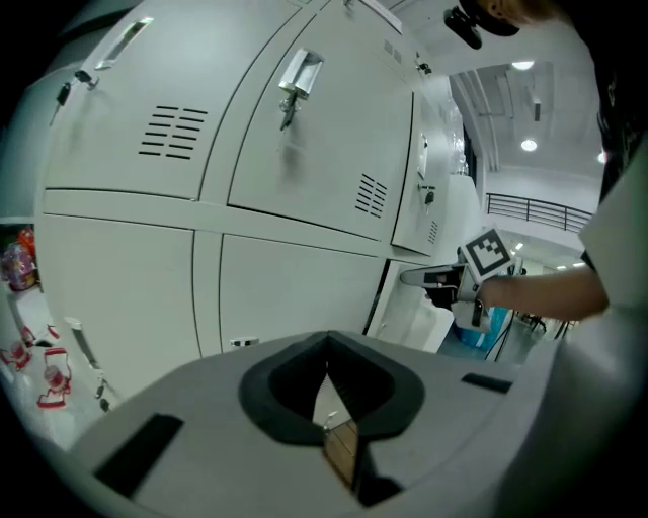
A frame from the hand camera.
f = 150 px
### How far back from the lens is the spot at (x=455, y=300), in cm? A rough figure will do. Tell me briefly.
Along the camera's viewing axis, the spot at (x=455, y=300) is 21 cm out.

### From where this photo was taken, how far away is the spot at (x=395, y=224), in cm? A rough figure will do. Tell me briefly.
From the lens, the spot at (x=395, y=224) is about 30 cm away.

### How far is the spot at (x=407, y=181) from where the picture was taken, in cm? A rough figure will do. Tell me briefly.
From the viewpoint of this photo, the spot at (x=407, y=181) is 28 cm away.

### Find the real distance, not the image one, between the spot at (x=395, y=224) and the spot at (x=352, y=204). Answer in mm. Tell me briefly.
distance from the spot at (x=395, y=224) to the spot at (x=352, y=204) is roughly 125 mm

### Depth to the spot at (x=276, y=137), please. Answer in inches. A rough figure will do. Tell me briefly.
The camera sees the spot at (x=276, y=137) at a depth of 6 in.

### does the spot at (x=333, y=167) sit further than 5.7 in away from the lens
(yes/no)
yes

